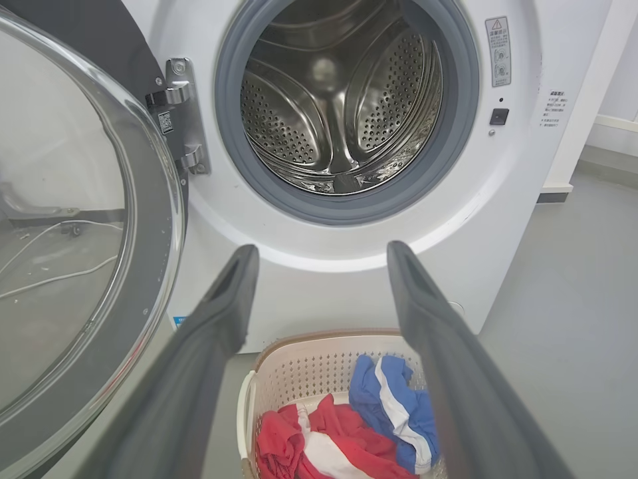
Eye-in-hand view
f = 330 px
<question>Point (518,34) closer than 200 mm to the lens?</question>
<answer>No</answer>
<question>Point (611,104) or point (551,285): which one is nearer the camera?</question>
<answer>Point (551,285)</answer>
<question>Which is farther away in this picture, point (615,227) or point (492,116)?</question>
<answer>Point (615,227)</answer>
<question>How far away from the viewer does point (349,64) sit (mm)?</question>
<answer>Around 718 mm</answer>
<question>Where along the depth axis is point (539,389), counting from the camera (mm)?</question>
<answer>Around 608 mm</answer>
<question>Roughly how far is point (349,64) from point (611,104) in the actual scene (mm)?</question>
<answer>Around 1474 mm</answer>
